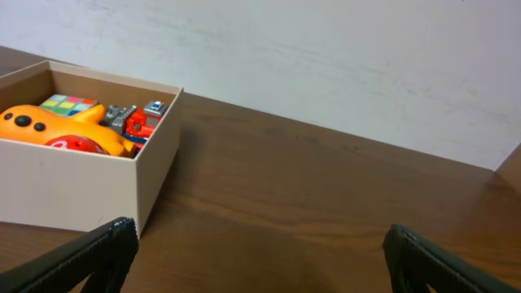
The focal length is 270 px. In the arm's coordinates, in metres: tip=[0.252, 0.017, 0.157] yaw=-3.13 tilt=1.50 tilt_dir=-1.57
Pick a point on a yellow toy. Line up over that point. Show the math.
Yellow toy: at (31, 124)
Where the gripper would land: below the image
Error right in the image ≈ -0.227 m
Error up in the image ≈ 0.179 m
Image right, in the arm's axes = (cos(yaw), sin(yaw)) = (cos(-3.13), sin(-3.13)) = (-1.000, -0.012)
Image up, in the arm's axes = (-sin(yaw), cos(yaw)) = (0.012, -1.000)
Move = error right × image right + error up × image up = -0.227 × (-1.000, -0.012) + 0.179 × (0.012, -1.000) = (0.229, -0.176) m
New position = tip + move = (0.252, 0.017) + (0.229, -0.176) = (0.481, -0.159) m
Distance to move = √(0.229² + (-0.176)²) = 0.289 m
Lined up already (within 0.02 m)? 0.289 ≥ 0.02, so no
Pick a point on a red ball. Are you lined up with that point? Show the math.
Red ball: at (78, 142)
Where the gripper would land: below the image
Error right in the image ≈ -0.161 m
Error up in the image ≈ 0.150 m
Image right, in the arm's axes = (cos(yaw), sin(yaw)) = (cos(-3.13), sin(-3.13)) = (-1.000, -0.012)
Image up, in the arm's axes = (-sin(yaw), cos(yaw)) = (0.012, -1.000)
Move = error right × image right + error up × image up = -0.161 × (-1.000, -0.012) + 0.150 × (0.012, -1.000) = (0.163, -0.148) m
New position = tip + move = (0.252, 0.017) + (0.163, -0.148) = (0.415, -0.131) m
Distance to move = √(0.163² + (-0.148)²) = 0.220 m
Lined up (within 0.02 m)? 0.220 ≥ 0.02, so no
